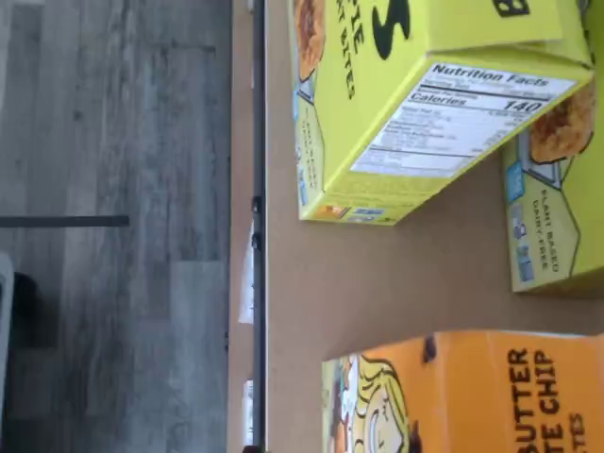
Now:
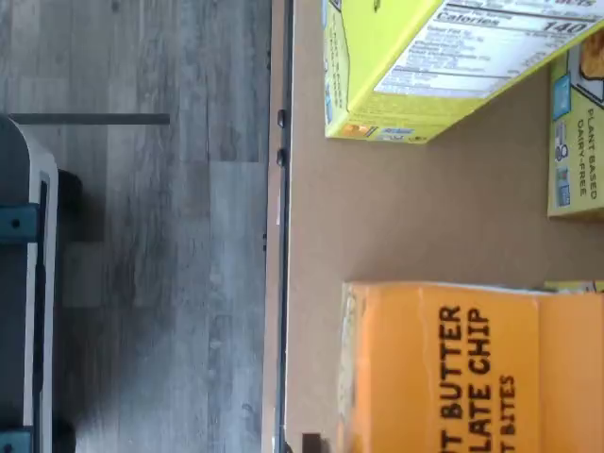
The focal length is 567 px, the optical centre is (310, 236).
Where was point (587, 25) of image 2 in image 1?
[542, 103]
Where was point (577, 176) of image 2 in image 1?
[537, 252]
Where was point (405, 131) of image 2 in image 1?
[376, 212]
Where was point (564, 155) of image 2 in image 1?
[523, 233]
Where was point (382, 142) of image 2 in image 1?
[354, 223]
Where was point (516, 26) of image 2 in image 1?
[480, 106]
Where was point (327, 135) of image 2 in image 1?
[301, 218]
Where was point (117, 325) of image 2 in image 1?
[67, 438]
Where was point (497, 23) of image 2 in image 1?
[464, 102]
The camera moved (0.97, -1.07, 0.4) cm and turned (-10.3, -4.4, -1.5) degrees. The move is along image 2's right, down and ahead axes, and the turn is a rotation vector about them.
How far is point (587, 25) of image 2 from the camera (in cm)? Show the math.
Match in image 1: (542, 103)
Lens distortion: small
With the camera's turn undone = (542, 103) rotated by (10.3, 4.4, 1.5) degrees = (616, -10)
Disparity in y = -10 − 25 = -35 px
Pixels from centre = -10 − 236 = -246 px
Depth = (focal length × move down − pixels from centre × move ahead) / disparity = (567 × (-1.07) − (-246) × 0.4) / (-35) = (-606.69 − (-98.4)) / (-35) = -508.29 / (-35) = 14.5 cm
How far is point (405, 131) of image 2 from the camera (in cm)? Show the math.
Match in image 1: (376, 212)
Lens distortion: small
With the camera's turn undone = (376, 212) rotated by (10.3, 4.4, 1.5) degrees = (425, 109)
Disparity in y = 109 − 131 = -22 px
Pixels from centre = 109 − 236 = -127 px
Depth = (focal length × move down − pixels from centre × move ahead) / disparity = (567 × (-1.07) − (-127) × 0.4) / (-22) = (-606.69 − (-50.8)) / (-22) = -555.89 / (-22) = 25.3 cm
